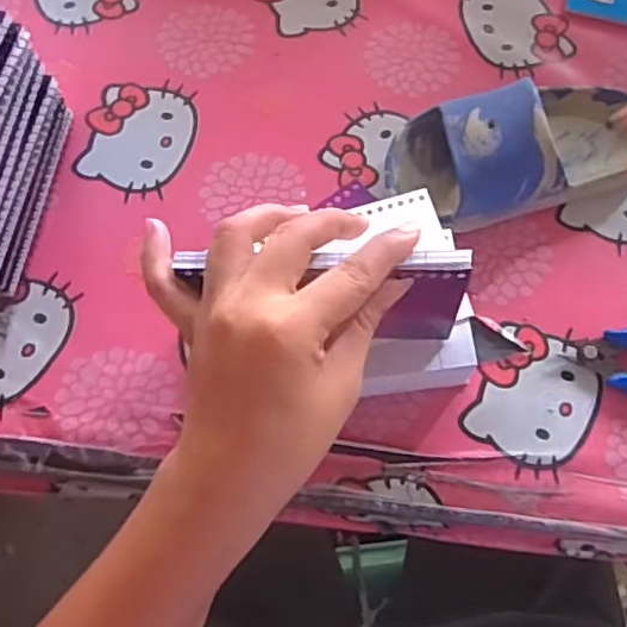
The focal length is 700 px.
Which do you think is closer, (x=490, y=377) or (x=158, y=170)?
(x=490, y=377)

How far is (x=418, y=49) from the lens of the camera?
483 mm

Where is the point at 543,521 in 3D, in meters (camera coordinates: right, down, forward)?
(0.128, 0.113, 0.388)

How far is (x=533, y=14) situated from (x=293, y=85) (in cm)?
18.5

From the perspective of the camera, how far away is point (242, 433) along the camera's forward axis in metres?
0.268

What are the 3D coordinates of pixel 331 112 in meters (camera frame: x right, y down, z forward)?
(0.013, -0.140, 0.472)

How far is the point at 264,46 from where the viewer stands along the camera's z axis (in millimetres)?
491

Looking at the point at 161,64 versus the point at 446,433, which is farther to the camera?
the point at 161,64

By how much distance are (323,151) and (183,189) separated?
0.095 metres

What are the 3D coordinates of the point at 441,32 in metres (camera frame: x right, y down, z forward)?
(0.094, -0.206, 0.486)

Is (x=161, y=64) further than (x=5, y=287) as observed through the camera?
Yes

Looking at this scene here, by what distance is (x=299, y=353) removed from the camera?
26.8 centimetres

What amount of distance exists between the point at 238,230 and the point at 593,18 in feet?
1.155

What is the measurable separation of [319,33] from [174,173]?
148 mm

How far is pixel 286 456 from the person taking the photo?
27.7 centimetres

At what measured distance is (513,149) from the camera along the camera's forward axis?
1.300 feet

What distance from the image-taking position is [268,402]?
0.266m

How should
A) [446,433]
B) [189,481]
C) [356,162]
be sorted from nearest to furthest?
[189,481], [446,433], [356,162]

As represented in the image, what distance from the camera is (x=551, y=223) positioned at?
44.1 centimetres

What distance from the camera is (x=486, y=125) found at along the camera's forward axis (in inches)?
16.08

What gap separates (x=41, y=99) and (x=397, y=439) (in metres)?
0.297

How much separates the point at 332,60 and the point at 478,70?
105 millimetres

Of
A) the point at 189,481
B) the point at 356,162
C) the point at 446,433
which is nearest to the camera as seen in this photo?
the point at 189,481
